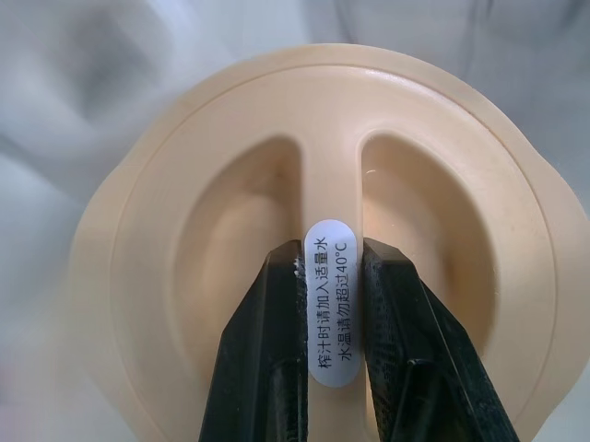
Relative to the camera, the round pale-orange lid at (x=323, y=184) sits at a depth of 10 centimetres.
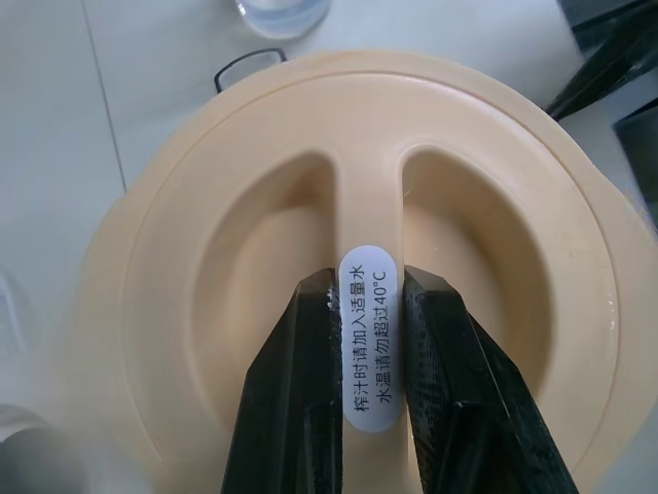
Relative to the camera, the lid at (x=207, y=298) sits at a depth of 10 centimetres.
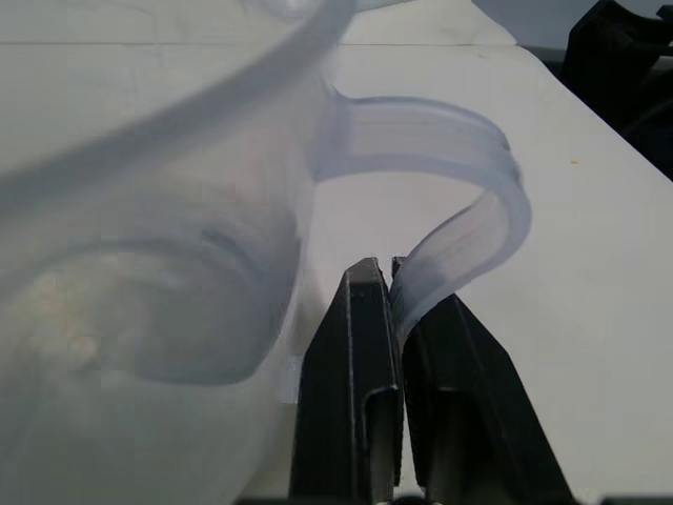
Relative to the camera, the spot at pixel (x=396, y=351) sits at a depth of 6 centimetres.
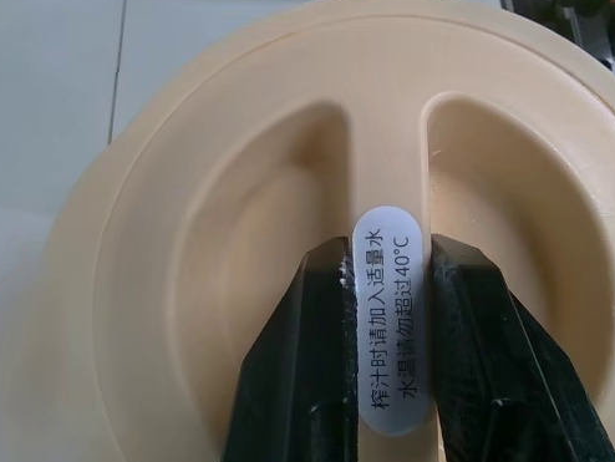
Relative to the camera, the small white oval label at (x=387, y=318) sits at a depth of 9 centimetres.
